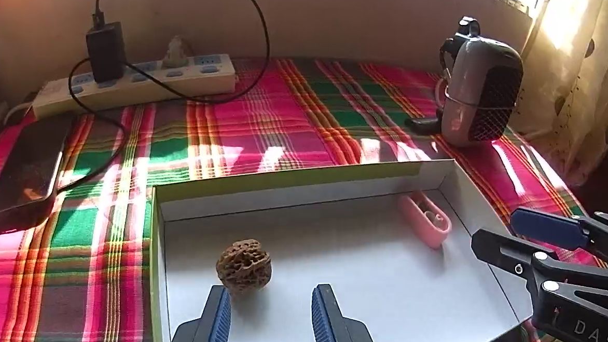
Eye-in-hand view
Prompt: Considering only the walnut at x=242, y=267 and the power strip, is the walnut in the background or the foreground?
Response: the foreground

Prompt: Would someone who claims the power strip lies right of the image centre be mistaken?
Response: yes

